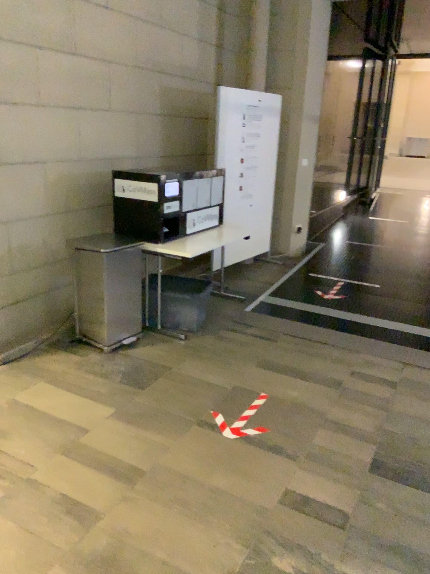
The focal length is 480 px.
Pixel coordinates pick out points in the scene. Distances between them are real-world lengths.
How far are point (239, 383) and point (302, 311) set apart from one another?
136cm

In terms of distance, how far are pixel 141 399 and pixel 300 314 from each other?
1839mm

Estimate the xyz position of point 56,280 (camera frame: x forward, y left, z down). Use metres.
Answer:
(3.85, 1.27, 0.00)

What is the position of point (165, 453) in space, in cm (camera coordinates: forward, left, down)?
(240, 24, 86)

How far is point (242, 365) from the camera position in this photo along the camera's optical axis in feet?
10.9

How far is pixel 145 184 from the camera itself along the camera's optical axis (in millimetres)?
3662

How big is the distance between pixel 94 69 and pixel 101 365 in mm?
2360

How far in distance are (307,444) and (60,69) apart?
122 inches

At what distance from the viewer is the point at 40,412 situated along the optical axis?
8.79 feet

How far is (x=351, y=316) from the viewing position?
166 inches

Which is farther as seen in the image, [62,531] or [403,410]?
[403,410]

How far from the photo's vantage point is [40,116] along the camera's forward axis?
11.3 ft

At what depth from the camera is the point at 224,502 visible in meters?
2.10

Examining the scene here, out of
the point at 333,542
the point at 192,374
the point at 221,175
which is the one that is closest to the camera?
the point at 333,542

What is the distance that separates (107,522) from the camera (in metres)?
1.97

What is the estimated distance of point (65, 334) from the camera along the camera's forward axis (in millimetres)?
3818

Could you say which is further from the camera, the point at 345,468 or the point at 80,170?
the point at 80,170

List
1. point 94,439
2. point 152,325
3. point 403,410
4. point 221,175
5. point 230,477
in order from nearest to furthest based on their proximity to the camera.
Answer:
point 230,477
point 94,439
point 403,410
point 152,325
point 221,175

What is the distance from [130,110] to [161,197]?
128cm

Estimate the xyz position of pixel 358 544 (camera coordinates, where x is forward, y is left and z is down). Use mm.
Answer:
(1908, -574, 1049)

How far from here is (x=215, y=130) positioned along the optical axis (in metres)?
4.85

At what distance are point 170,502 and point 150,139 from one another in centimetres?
357

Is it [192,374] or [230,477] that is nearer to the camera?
[230,477]
